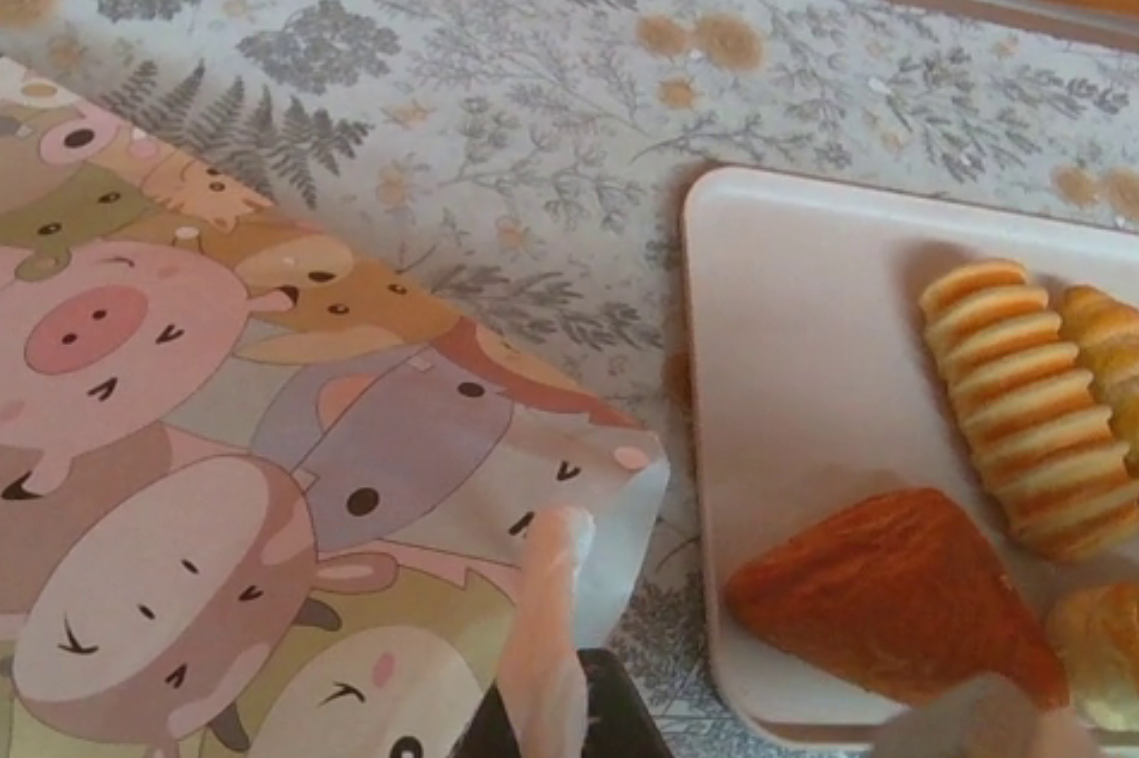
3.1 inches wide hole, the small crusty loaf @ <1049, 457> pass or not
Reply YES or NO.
YES.
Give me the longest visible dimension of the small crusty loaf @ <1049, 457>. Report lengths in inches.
5.5 inches.
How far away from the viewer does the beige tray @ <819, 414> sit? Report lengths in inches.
16.9 inches.
